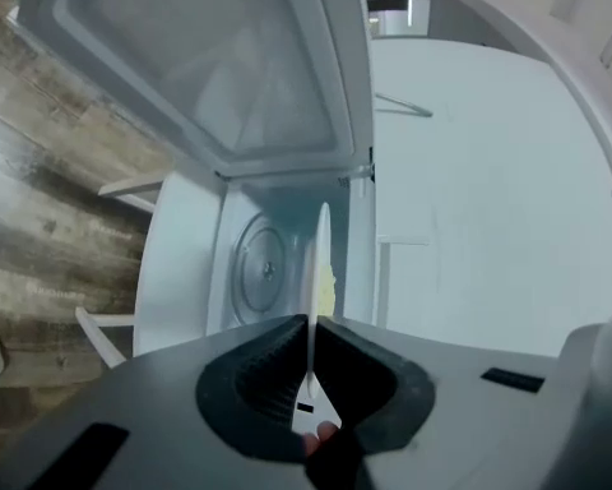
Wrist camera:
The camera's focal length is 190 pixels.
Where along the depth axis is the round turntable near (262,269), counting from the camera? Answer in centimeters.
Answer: 37.8 centimeters.
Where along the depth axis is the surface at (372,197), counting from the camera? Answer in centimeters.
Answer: 22.8 centimeters.
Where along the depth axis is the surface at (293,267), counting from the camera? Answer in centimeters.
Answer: 50.0 centimeters.
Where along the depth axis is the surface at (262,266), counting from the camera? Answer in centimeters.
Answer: 37.8 centimeters.
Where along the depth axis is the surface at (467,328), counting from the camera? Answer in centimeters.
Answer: 45.0 centimeters.
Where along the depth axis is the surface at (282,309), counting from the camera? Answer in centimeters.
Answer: 44.9 centimeters.
